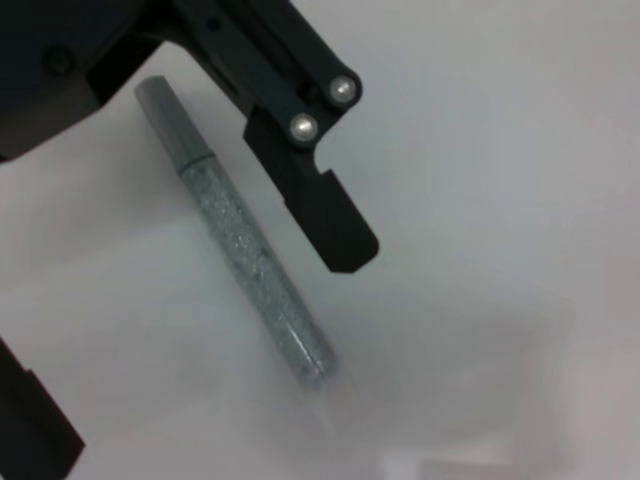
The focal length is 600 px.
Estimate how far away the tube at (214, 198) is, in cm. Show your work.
True span ≈ 11.3 cm
Edges: (144, 79), (323, 380)
Apparent span = √((323 - 144)² + (380 - 79)²) = 350 px
Depth = focal length · true span / apparent span = 600 · 11.3 / 350 = 19.4 cm
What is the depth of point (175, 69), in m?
0.213
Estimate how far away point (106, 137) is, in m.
0.208
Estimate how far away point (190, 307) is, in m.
0.199
